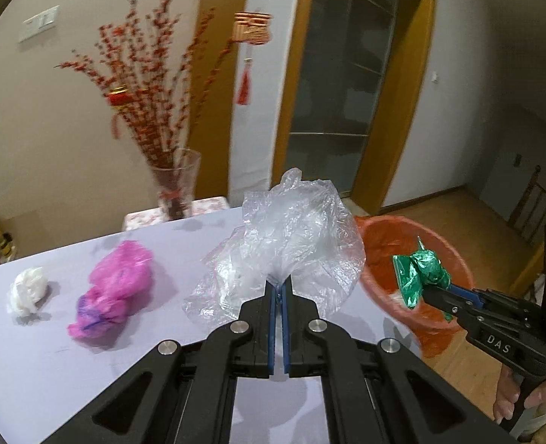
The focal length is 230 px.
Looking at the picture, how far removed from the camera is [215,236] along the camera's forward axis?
14.51 inches

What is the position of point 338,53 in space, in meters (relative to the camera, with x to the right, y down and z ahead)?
(0.384, -1.009, 1.079)

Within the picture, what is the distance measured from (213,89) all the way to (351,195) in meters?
1.511

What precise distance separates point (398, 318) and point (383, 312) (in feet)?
0.079

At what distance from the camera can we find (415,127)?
136.5 cm

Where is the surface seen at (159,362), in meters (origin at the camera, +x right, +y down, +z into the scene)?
(-0.035, 0.043, 0.056)

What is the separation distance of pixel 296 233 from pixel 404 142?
1.639 m

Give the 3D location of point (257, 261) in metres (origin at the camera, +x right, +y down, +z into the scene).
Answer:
(-0.007, 0.019, 0.114)

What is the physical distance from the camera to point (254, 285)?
0.366 feet

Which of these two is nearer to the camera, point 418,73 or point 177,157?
point 177,157

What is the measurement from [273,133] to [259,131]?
0.214ft

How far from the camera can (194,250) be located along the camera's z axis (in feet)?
1.113

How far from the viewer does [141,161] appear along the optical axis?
0.738 metres

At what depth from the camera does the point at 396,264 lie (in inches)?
6.54

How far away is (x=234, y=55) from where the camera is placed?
2.094 ft

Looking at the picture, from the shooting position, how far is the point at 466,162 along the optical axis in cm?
235.9

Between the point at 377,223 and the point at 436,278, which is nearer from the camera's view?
the point at 436,278

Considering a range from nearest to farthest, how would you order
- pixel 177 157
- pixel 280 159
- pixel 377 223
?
1. pixel 377 223
2. pixel 177 157
3. pixel 280 159

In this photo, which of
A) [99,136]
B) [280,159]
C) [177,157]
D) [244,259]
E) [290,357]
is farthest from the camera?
[280,159]

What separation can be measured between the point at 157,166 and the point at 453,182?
3.398 m

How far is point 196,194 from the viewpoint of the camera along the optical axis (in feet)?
3.004

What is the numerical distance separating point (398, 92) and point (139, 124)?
157.1 centimetres

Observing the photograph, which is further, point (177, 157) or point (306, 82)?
point (306, 82)
